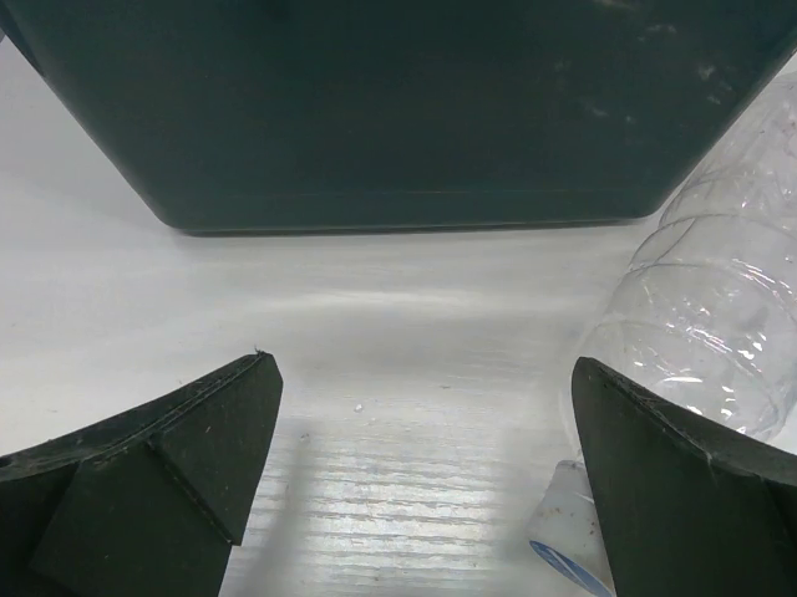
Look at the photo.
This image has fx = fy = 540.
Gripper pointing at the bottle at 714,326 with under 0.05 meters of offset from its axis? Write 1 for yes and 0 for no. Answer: 0
